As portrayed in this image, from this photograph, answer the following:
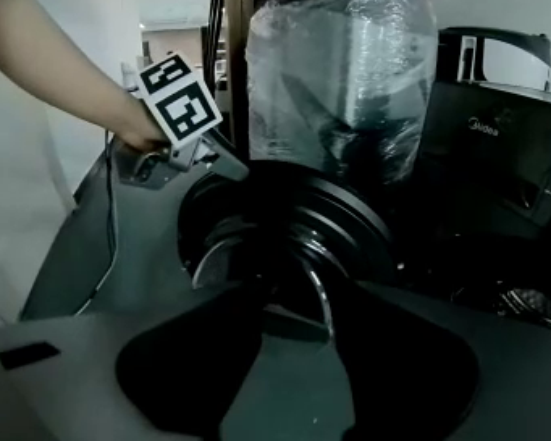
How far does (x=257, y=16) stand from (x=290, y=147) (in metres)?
0.528

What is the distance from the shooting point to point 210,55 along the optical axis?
2.360 m

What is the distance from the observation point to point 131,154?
0.947 ft

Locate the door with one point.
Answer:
[286, 223]

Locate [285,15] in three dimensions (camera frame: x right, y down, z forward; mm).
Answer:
(18, -604, 563)

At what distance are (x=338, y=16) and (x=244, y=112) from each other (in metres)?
0.989

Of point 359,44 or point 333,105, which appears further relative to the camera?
point 333,105

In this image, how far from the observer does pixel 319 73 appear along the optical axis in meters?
0.587

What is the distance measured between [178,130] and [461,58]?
126.0 centimetres

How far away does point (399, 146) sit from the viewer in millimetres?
701

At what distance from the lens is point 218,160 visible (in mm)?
318

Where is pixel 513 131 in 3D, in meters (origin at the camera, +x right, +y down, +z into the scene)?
(0.279, -0.088, 0.198)

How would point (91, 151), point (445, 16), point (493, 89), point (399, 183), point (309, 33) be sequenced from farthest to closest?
point (91, 151), point (445, 16), point (399, 183), point (309, 33), point (493, 89)

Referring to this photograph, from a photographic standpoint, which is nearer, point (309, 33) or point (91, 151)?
point (309, 33)

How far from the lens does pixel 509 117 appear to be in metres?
0.196

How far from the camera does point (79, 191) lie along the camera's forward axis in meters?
1.582

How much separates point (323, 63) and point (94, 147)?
224.1 centimetres

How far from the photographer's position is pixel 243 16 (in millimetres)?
1044
